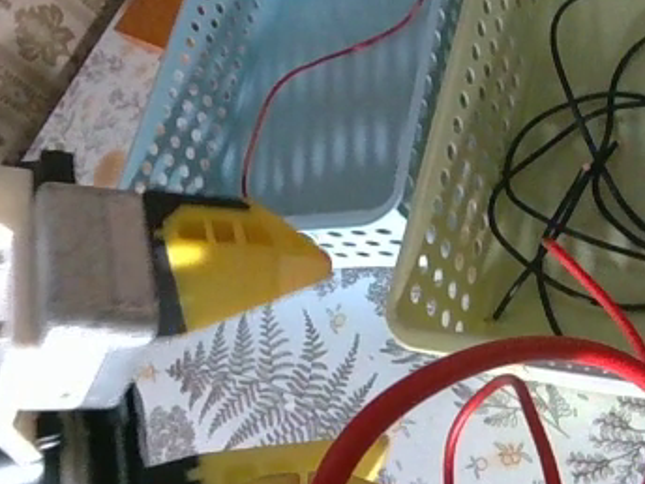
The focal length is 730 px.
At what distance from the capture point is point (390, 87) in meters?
0.491

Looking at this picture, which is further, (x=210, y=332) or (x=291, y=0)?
(x=291, y=0)

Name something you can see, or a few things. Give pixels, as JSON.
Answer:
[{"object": "thin red strand", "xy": [355, 49]}, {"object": "red cable", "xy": [570, 349]}]

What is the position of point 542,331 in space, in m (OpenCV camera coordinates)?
(0.111, 0.045, 0.374)

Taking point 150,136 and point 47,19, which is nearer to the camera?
point 150,136

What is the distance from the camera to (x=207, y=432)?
1.479 feet

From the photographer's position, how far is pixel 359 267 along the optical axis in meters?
0.442

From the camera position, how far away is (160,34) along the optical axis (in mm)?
649

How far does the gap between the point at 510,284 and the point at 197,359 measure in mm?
212

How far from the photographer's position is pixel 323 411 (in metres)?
0.415

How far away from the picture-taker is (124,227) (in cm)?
17.0

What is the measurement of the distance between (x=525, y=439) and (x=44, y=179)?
0.266m

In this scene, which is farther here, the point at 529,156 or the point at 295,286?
the point at 529,156

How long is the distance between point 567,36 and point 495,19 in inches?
2.39

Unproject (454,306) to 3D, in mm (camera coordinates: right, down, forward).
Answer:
(64, 32, 362)

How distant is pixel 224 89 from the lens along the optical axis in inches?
21.49

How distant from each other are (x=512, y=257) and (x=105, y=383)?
0.262m

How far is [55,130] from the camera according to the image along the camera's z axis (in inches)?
27.92
